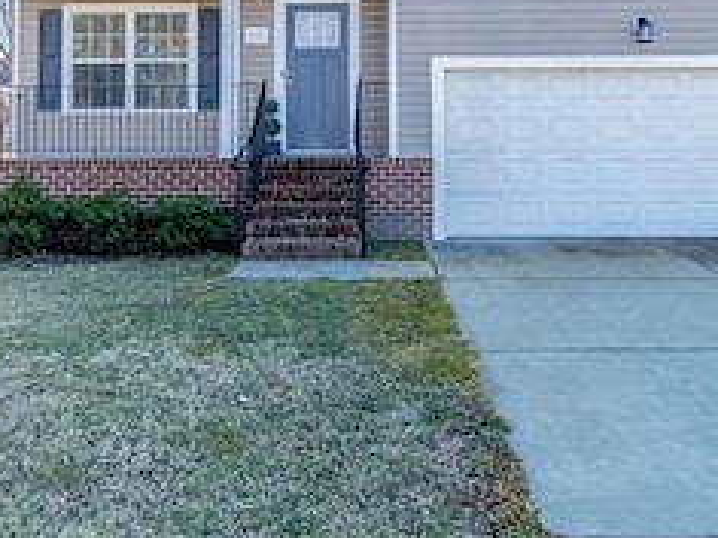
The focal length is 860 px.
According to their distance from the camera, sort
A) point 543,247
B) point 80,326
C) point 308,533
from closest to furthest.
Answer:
point 308,533 → point 80,326 → point 543,247

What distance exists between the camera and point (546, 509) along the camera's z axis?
331 centimetres

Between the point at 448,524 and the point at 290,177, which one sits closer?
the point at 448,524

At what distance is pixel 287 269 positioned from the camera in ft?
28.1

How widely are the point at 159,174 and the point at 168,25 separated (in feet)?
8.76

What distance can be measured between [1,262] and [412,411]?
6.70 meters

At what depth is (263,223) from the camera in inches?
381

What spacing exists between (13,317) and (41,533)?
3731mm

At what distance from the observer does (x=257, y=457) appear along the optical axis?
3.71m

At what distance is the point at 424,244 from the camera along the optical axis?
10031 millimetres

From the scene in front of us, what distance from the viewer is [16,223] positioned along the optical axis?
9.72 meters

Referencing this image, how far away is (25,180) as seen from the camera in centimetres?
1006

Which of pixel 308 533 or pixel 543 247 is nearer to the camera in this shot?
pixel 308 533

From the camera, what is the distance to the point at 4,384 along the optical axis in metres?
4.74

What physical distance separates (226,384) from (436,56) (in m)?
6.56

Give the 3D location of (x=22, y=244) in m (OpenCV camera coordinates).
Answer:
(-3.82, -0.32, 9.77)

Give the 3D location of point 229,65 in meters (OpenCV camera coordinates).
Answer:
(-1.57, -2.50, 10.13)

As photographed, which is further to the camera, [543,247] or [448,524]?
[543,247]

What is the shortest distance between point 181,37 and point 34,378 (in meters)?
7.96

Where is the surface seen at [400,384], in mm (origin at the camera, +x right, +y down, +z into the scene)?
(216, 582, 4694)

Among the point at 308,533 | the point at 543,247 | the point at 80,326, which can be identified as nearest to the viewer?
the point at 308,533

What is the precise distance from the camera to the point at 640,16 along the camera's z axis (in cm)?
1009

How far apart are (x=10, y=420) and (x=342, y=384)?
1.63 m
